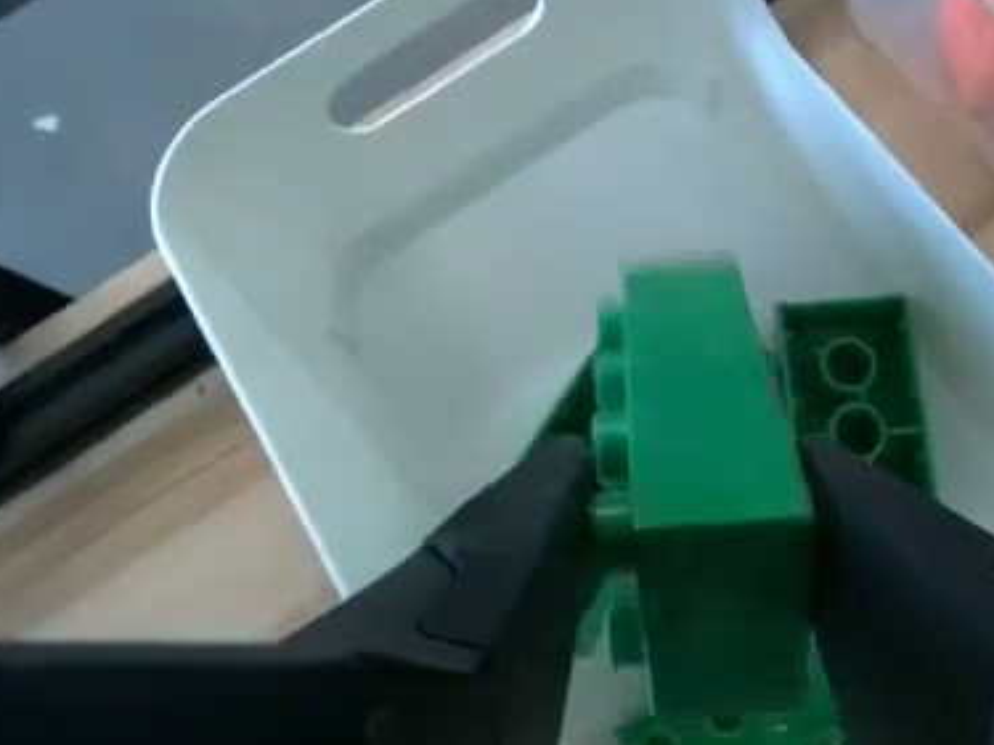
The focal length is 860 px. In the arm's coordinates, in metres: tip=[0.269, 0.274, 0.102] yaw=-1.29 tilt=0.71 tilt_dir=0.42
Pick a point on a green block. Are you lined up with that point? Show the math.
Green block: at (695, 401)
Where the gripper would land if it went straight down: (702, 481)
Offset right in the picture ≈ 0.000 m
Offset up in the picture ≈ 0.006 m
Picture right, in the arm's axes = (cos(yaw), sin(yaw)) = (cos(-1.29), sin(-1.29)) = (0.277, -0.961)
Picture up, in the arm's axes = (-sin(yaw), cos(yaw)) = (0.961, 0.277)
Move = offset right × picture right + offset up × picture up = 0.000 × (0.277, -0.961) + 0.006 × (0.961, 0.277) = (0.006, 0.002) m
New position = tip + move = (0.269, 0.274) + (0.006, 0.002) = (0.275, 0.276) m
Length of the move = √(0.006² + 0.002²) = 0.006 m
Lined up (within 0.02 m)? 0.006 < 0.02, so yes
